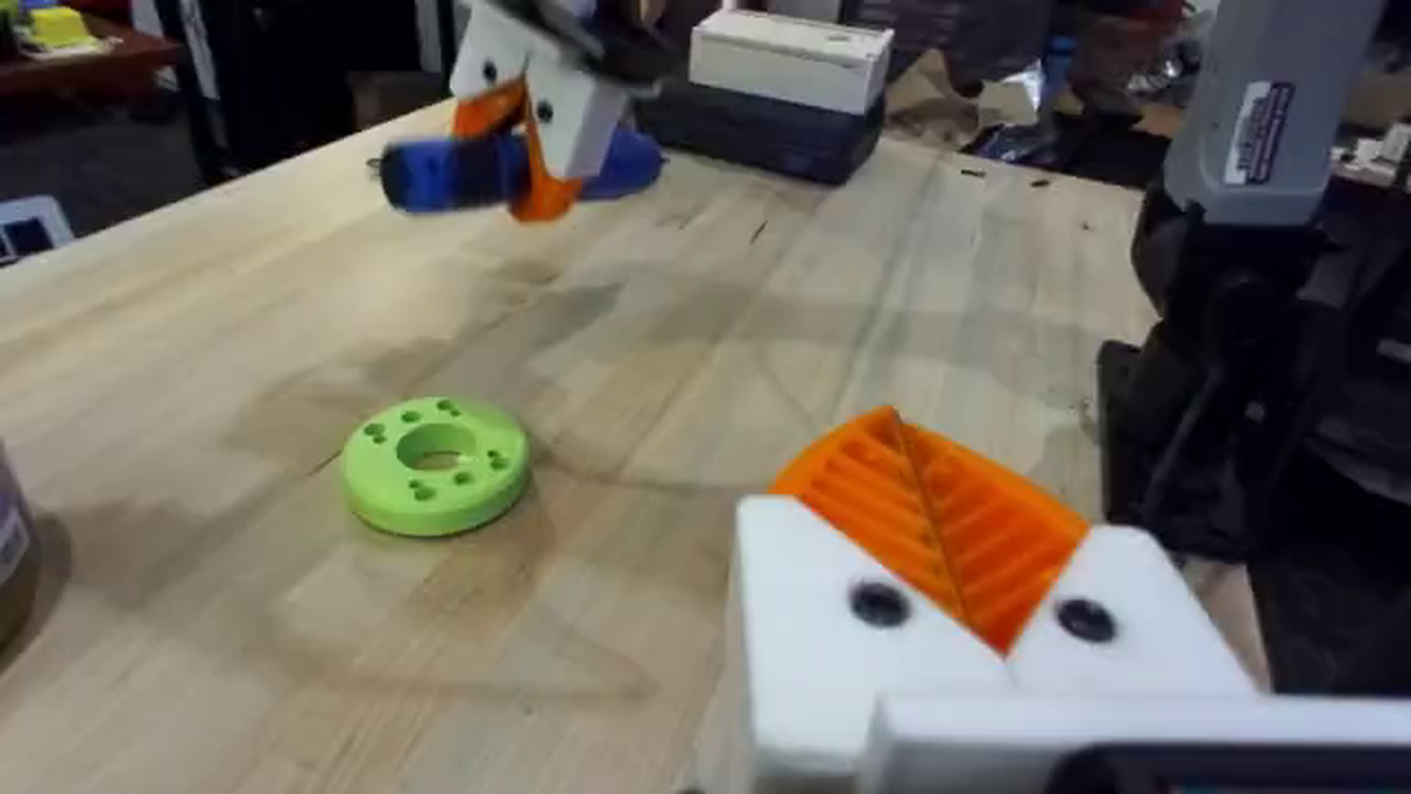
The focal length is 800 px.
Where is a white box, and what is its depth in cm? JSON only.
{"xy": [805, 62], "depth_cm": 78.1}
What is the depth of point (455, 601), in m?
0.347
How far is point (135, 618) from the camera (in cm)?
32.4
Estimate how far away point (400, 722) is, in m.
0.300
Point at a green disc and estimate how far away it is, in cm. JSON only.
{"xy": [437, 453], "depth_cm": 41.5}
